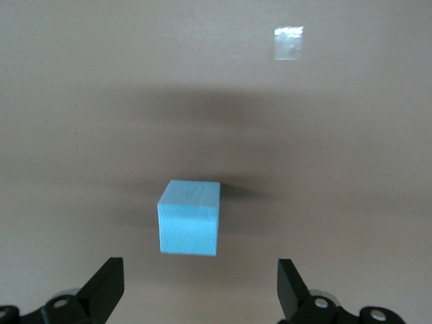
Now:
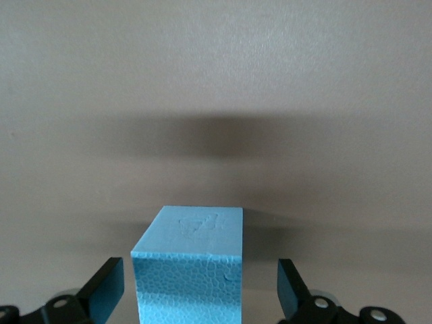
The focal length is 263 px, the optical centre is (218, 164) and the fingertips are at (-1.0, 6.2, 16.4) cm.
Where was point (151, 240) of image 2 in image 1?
[167, 199]
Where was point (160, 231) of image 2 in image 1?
[171, 194]
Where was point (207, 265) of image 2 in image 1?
[198, 211]
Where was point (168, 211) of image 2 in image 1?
[174, 183]
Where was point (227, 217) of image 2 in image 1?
[210, 187]
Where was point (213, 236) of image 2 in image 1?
[202, 197]
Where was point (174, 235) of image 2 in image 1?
[180, 196]
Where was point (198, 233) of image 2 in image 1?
[193, 196]
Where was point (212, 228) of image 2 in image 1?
[201, 193]
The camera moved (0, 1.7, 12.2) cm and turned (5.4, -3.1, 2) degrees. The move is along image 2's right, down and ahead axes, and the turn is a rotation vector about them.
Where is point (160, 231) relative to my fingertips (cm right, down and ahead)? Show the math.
Same point in image 1: (171, 194)
Lens distortion: small
Without the rotation = (171, 194) rotated by (-5.4, 3.1, -2) degrees = (186, 221)
Shift in x = 186 − 160 = 26 px
Pixels from centre = 186 − 218 = -32 px
Depth = (focal length × move right − pixels from centre × move ahead) ÷ shift = (263 × 0 − (-32) × 12.2) ÷ 26 = (0 − (-390.4)) ÷ 26 = 390.4 ÷ 26 = 15.0 cm
Right of the camera = (x − centre x) × depth ÷ focal length = (160 − 218) × 15.0 ÷ 263 = -3.3 cm
Down from the camera = (y − centre y) × depth ÷ focal length = (231 − 164) × 15.0 ÷ 263 = 3.8 cm
From the fingertips = (right, down, depth) − fingertips = (-3.3, 3.8, 15.0) − (-1.0, 6.2, 16.4) = (-2.3, -2.4, -1.4) cm
Would closing now pinch that exact spot? no
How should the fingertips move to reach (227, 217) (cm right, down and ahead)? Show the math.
Same point in image 1: (210, 187)
Lens distortion: small
Without the rotation = (210, 187) rotated by (-5.4, 3.1, -2) degrees = (225, 212)
Shift in y = 212 − 217 = -5 px, too small to triangulate
Estimated depth ≈ 17.6 cm
Right of the camera = (x − centre x) × depth ÷ focal length = (227 − 218) × 17.6 ÷ 263 = 0.6 cm
Down from the camera = (y − centre y) × depth ÷ focal length = (217 − 164) × 17.6 ÷ 263 = 3.5 cm
From the fingertips = (right, down, depth) − fingertips = (0.6, 3.5, 17.6) − (-1.0, 6.2, 16.4) = (1.6, -2.7, 1.2) cm
Would closing now pinch that exact spot? no
